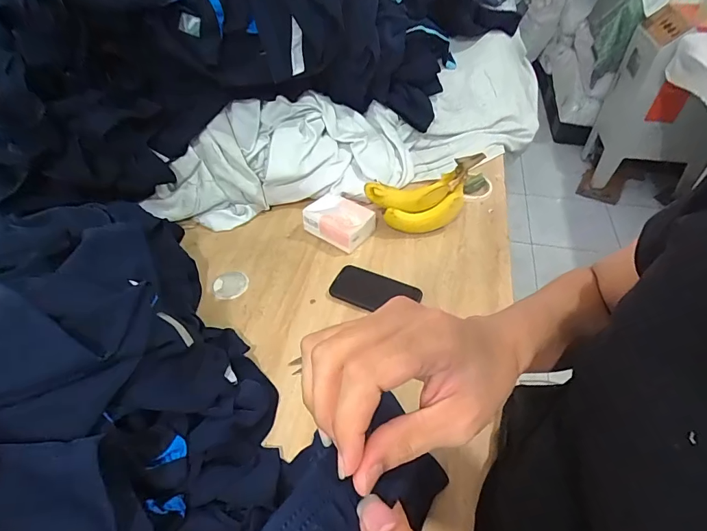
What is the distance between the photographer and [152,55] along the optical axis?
0.74m

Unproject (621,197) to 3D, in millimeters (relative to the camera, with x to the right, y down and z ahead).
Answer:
(1432, -361, 2153)

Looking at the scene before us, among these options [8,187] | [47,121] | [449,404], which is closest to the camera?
[449,404]

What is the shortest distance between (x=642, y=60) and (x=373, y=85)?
1591 millimetres

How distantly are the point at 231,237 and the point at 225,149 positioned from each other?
184 millimetres

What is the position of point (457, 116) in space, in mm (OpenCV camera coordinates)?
(275, -395, 1066)

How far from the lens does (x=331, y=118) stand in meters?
0.90

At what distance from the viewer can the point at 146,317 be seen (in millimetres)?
462

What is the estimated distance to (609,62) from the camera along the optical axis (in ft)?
6.83

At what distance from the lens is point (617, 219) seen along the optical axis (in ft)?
6.82

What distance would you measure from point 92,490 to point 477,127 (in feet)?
3.54

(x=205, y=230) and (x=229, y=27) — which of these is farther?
(x=205, y=230)

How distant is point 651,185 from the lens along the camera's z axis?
2136 mm

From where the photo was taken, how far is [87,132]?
0.70 meters

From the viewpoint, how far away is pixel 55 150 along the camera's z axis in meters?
0.68

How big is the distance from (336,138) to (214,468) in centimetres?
67.5

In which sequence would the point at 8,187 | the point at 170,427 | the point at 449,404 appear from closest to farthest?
the point at 449,404 → the point at 170,427 → the point at 8,187

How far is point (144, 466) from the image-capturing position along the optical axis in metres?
0.44

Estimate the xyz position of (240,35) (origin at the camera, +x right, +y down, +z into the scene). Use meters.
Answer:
(-0.207, -0.423, 0.740)

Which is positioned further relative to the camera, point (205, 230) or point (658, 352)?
point (205, 230)

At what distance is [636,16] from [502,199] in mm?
1774

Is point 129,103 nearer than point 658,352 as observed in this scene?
No

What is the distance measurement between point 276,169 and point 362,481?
0.72m
